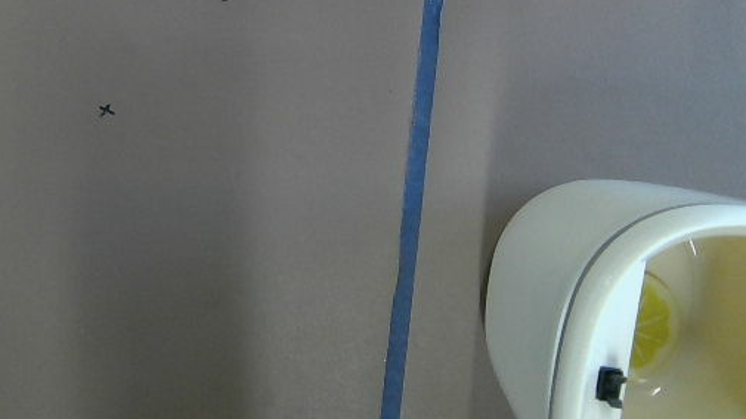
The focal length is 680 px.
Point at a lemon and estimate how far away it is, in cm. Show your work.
Pixel: (659, 320)
Edges: (649, 374), (664, 284)
Size in the image = √((664 − 649)² + (374 − 284)²) = 91 px
Physical size ≈ 4.9 cm
Depth = focal length × physical size / size in the image = 680 × 4.9 / 91 = 36.6 cm
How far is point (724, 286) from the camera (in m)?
0.35
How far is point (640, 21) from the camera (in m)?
0.36
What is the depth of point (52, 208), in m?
0.36
